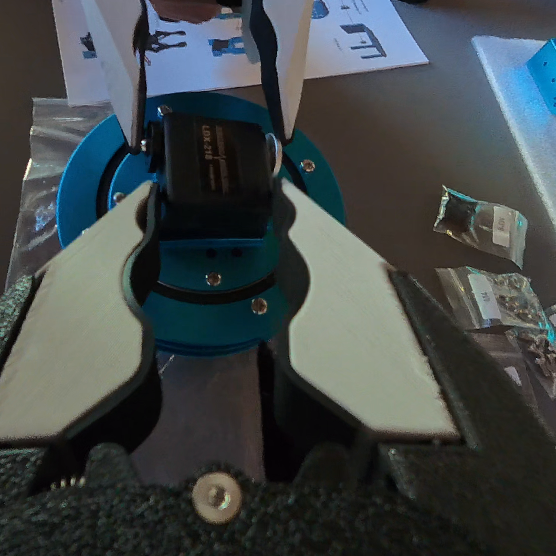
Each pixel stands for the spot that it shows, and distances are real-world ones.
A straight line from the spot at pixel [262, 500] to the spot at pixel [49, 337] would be 4.7 cm long.
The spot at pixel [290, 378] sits 7.4 cm from the camera.
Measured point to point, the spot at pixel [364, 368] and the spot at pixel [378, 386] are 0.4 cm apart.
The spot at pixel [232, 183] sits 14.8 cm from the camera.
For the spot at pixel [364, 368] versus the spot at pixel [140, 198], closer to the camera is the spot at pixel [364, 368].
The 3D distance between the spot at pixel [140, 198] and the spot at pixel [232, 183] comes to 4.3 cm.
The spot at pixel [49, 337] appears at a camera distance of 7.4 cm.
